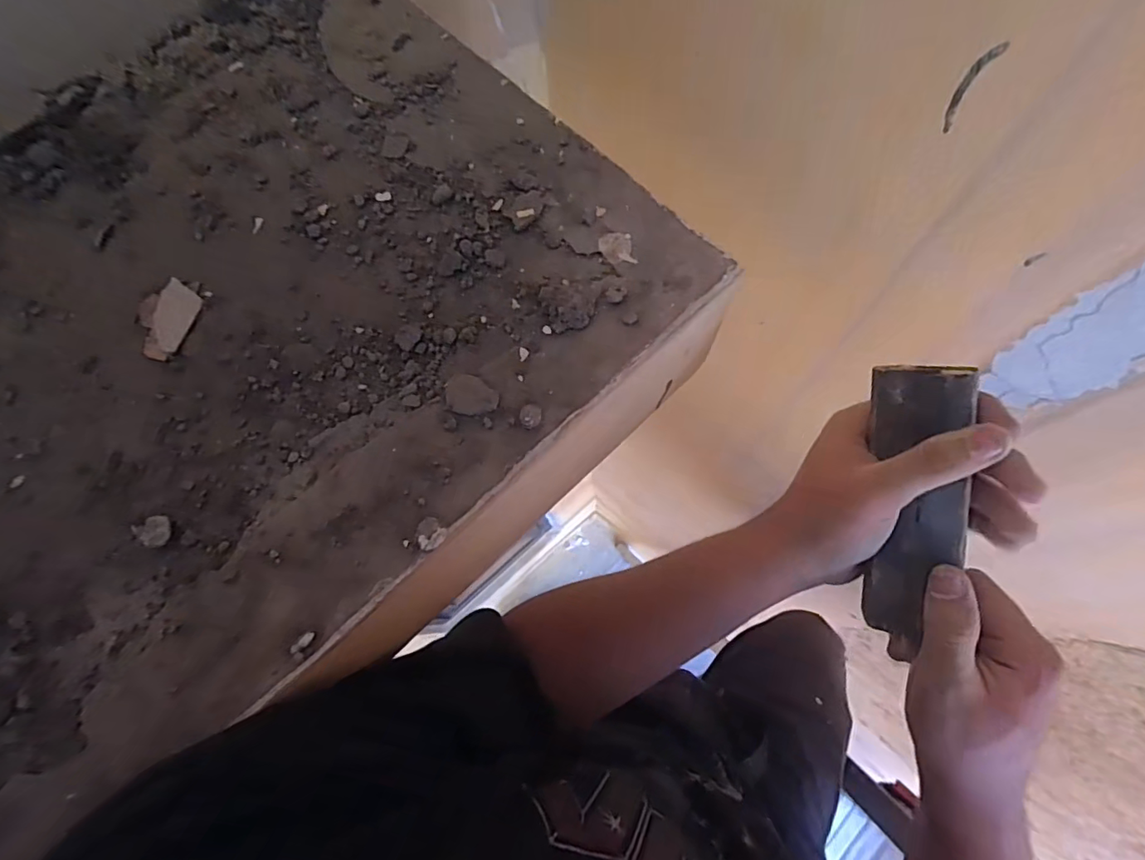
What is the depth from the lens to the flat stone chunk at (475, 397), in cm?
23.0
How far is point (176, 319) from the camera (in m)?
0.246
